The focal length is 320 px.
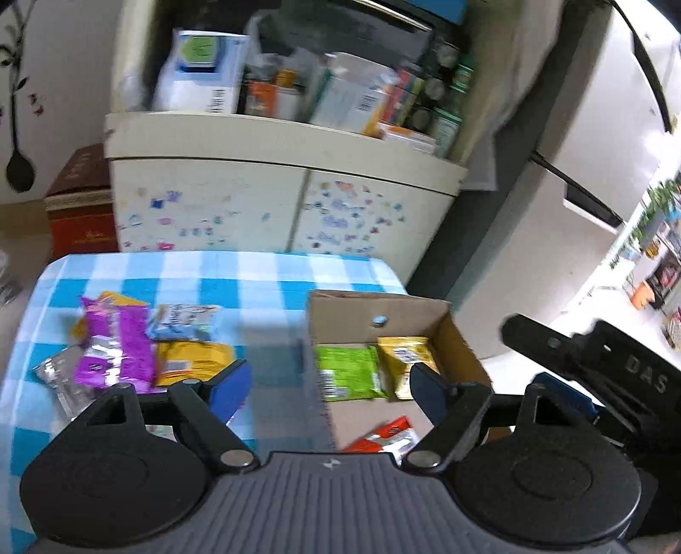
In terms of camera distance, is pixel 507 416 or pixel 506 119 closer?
pixel 507 416

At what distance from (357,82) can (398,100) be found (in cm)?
14.6

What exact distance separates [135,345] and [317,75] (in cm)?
37.6

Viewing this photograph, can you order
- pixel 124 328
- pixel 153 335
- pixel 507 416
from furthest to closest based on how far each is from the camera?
pixel 153 335, pixel 124 328, pixel 507 416

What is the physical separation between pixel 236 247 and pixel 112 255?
7.66 inches

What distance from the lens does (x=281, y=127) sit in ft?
1.139

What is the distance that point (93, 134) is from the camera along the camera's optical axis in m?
0.590

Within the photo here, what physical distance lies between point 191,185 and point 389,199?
0.958ft

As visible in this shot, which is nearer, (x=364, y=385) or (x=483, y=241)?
(x=364, y=385)

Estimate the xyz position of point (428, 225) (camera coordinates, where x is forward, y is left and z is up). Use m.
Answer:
(0.537, -0.173, 0.119)

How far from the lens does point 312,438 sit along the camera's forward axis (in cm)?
28.9

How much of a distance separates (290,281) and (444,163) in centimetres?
30.5

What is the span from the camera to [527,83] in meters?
0.342

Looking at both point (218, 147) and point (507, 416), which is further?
point (218, 147)

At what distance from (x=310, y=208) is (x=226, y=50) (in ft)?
0.835

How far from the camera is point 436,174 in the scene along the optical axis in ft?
1.519

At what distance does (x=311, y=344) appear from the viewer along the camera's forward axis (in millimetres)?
291

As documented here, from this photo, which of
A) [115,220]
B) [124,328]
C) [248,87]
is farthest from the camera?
[115,220]

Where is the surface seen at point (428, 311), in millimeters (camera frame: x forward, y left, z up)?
(382, -121, -24)

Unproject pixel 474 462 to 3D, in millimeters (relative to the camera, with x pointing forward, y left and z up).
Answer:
(56, -31, -36)

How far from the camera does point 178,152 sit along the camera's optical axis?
12.84 inches

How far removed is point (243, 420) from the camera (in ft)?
0.927

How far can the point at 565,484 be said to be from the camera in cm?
4.2
